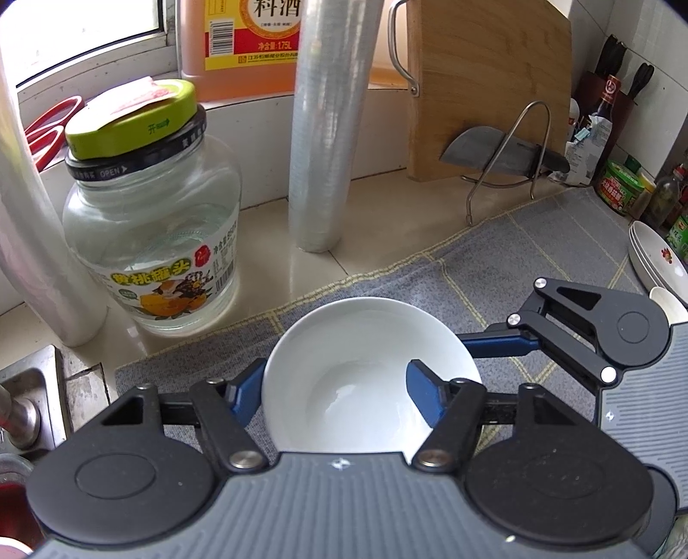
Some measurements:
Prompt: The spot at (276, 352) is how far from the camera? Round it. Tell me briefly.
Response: Looks like 0.14 m.

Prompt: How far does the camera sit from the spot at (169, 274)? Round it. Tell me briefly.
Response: The camera is 0.15 m from the spot at (169, 274).

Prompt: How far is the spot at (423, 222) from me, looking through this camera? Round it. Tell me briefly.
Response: 0.31 m or so.

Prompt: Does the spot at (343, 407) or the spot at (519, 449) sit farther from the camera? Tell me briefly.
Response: The farther one is the spot at (343, 407).

